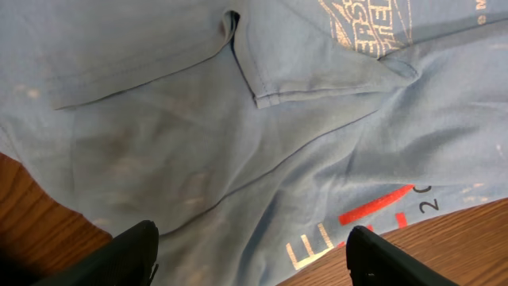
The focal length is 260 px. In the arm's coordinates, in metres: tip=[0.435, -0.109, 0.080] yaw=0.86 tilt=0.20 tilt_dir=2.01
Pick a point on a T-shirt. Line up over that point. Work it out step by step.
T-shirt: pixel (321, 129)
Where the gripper would land: (243, 158)
Error right in the picture ≈ 0.055 m
Error up in the picture ≈ 0.019 m
Picture right, in the arm's axes = (cos(yaw), sin(yaw)) = (cos(0.86), sin(0.86)) = (0.652, 0.758)
Picture up, in the arm's axes = (-sin(yaw), cos(yaw)) = (-0.758, 0.652)
Move = error right · picture right + error up · picture up = 0.055 · (0.652, 0.758) + 0.019 · (-0.758, 0.652) = (0.021, 0.054) m
Target = tip + move = (0.435, -0.109) + (0.021, 0.054) = (0.456, -0.055) m
Distance to move = √(0.021² + 0.054²) = 0.058 m
Lined up before the move (within 0.02 m)? 0.058 ≥ 0.02, so no
